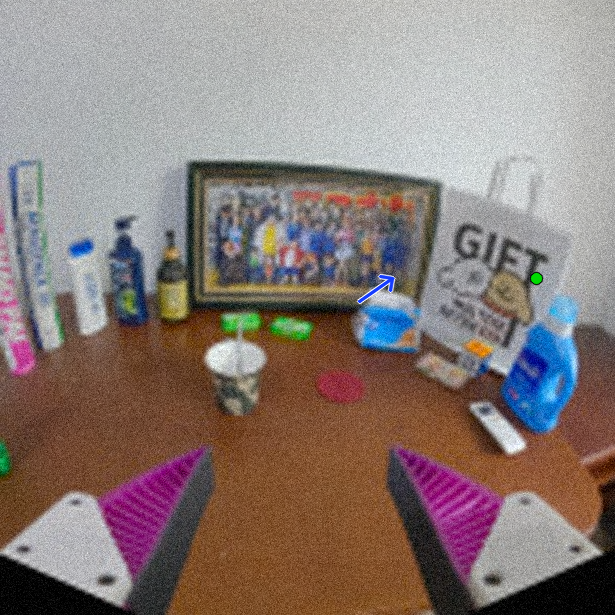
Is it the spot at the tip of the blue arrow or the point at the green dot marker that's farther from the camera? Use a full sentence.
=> Of the spot at the tip of the blue arrow and the point at the green dot marker, the camera is farther from the spot at the tip of the blue arrow.
